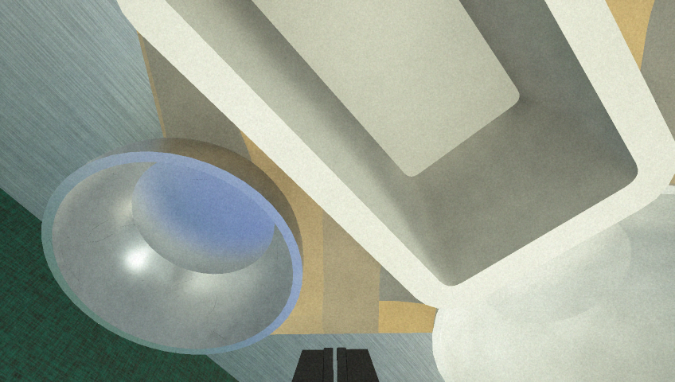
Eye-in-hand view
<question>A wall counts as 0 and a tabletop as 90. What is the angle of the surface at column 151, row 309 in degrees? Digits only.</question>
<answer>12</answer>
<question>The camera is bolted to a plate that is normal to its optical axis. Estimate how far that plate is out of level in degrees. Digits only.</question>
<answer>29</answer>
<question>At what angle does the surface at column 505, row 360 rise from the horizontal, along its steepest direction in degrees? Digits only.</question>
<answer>51</answer>
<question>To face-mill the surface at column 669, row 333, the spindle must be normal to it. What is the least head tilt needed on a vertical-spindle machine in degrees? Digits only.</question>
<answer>53</answer>
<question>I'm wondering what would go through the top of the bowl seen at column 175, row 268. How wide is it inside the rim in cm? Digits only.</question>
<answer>8.0</answer>
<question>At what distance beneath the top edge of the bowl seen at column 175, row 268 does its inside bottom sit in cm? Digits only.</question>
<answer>3.1</answer>
